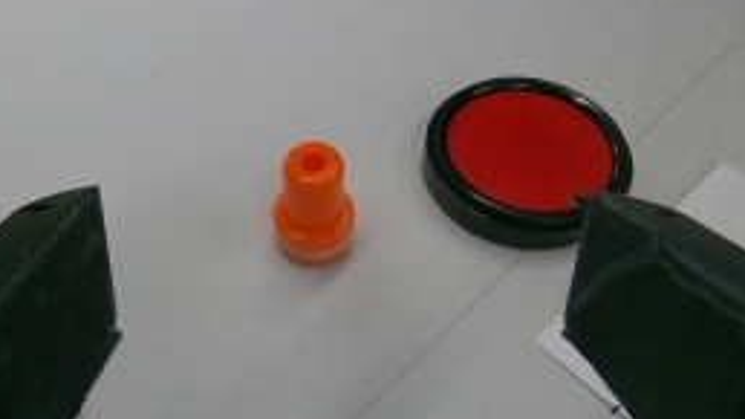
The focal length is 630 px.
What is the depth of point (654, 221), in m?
0.092
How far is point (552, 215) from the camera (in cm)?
19.6
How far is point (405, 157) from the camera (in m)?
0.226
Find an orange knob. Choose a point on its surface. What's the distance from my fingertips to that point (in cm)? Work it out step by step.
Where the fingertips would meet: at (328, 259), depth ≈ 10.8 cm
Orange knob: at (316, 206), depth ≈ 18.3 cm
Ahead = object depth - fingertip depth = 18.3 - 10.8 = 7.5 cm
Right of the fingertips ≈ 0.0 cm
Down from the fingertips ≈ -1.9 cm
Distance = √(ahead² + right² + down²) = √(7.5² + 0.0² + (-1.9)²) = 7.7 cm
